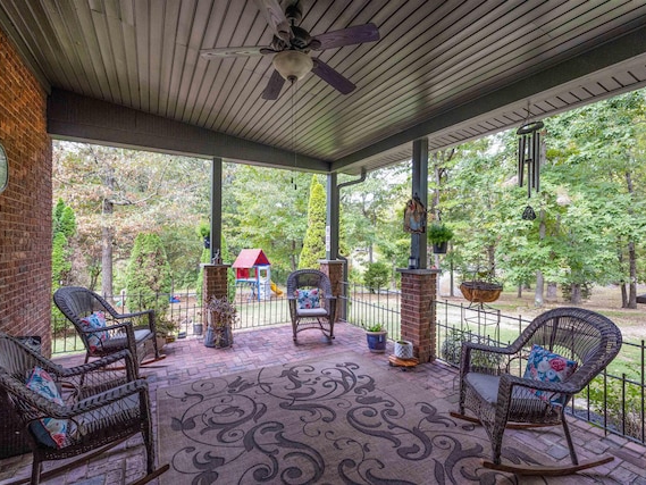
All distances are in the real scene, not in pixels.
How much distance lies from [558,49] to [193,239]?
11.5 metres

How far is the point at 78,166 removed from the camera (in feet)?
25.9

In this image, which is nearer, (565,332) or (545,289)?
(565,332)

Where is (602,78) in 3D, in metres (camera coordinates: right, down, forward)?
(2.29, -1.34, 2.70)

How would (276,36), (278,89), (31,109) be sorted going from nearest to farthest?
(276,36) → (278,89) → (31,109)

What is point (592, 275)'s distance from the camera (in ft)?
25.8

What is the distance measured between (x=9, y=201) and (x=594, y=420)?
18.3 feet

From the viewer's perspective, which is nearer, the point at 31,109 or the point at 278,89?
the point at 278,89

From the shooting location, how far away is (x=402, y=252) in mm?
12064

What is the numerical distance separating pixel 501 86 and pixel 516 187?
507 centimetres

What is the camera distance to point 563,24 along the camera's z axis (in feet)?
7.40

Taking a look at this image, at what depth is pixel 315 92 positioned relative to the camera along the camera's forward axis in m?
3.36

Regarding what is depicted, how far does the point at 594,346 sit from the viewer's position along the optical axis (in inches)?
89.1

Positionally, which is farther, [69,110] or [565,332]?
[69,110]

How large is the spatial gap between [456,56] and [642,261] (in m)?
9.57

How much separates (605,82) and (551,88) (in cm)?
47

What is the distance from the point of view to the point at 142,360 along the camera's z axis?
3850 millimetres

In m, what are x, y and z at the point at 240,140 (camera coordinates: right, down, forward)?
(-1.31, -1.60, 5.03)

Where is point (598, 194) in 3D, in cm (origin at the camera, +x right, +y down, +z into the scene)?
(587, -102, 701)

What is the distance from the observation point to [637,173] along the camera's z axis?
7.32m

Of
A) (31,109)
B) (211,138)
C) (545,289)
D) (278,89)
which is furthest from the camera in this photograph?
(545,289)

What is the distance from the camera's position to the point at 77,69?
10.4 ft

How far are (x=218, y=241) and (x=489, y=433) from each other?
4.06m
